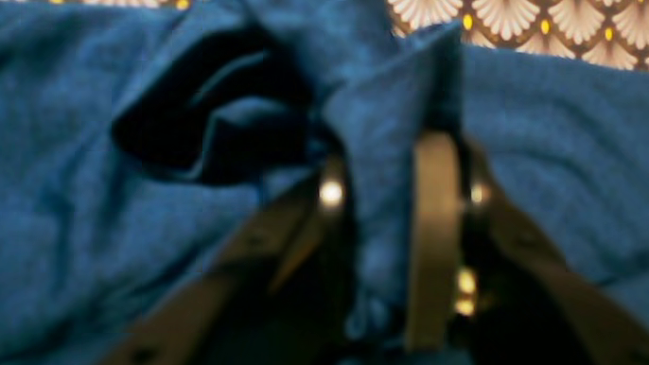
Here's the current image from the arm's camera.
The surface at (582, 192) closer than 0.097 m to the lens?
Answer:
Nope
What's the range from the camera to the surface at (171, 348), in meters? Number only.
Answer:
0.067
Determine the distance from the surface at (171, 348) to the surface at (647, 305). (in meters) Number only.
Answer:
0.197
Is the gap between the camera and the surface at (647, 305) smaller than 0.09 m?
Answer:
Nope
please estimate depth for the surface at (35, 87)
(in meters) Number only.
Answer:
0.165
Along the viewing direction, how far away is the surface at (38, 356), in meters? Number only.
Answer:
0.164
